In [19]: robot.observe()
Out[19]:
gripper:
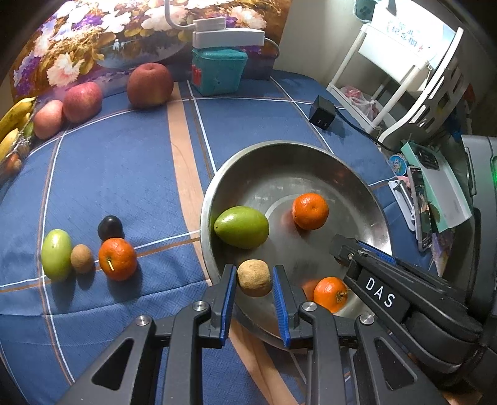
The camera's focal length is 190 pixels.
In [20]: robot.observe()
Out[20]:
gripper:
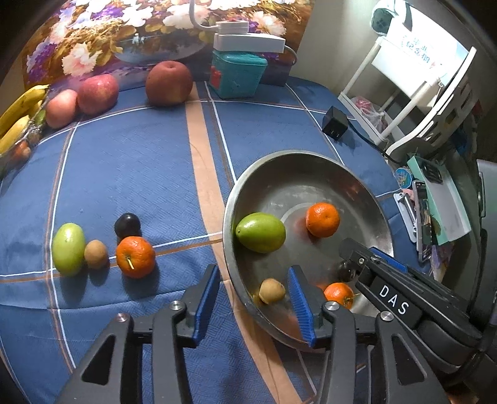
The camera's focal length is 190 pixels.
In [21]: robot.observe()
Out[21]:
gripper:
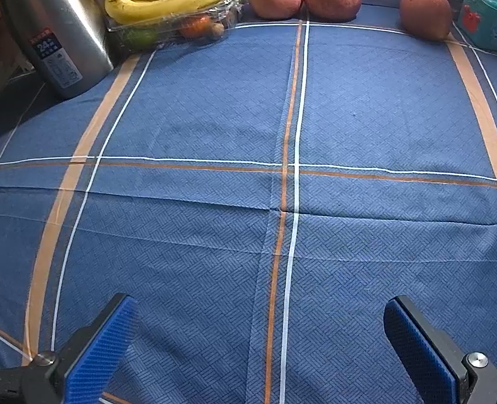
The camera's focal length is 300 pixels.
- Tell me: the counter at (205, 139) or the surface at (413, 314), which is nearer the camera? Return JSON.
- {"value": "surface at (413, 314)"}
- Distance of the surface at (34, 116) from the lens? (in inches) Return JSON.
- {"value_in": 13.9}
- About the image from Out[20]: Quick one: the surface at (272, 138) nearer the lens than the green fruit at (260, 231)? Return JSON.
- {"value": false}
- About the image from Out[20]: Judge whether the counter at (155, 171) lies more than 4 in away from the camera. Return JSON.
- {"value": true}
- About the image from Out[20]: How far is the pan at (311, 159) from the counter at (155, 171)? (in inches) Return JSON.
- {"value_in": 7.5}
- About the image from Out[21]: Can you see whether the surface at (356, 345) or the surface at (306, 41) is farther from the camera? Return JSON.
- {"value": "surface at (306, 41)"}
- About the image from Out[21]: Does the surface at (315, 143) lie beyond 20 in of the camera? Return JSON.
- {"value": false}
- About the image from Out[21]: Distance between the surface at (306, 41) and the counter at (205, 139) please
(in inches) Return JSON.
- {"value_in": 7.1}
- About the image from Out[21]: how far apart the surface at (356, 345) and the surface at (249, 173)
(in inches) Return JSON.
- {"value_in": 6.1}
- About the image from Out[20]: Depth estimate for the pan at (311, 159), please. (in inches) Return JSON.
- {"value_in": 9.0}
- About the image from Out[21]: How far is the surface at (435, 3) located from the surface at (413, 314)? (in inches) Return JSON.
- {"value_in": 14.7}
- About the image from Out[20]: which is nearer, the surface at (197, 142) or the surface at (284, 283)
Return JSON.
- {"value": "surface at (284, 283)"}
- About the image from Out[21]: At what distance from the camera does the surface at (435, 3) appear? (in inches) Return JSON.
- {"value_in": 9.8}
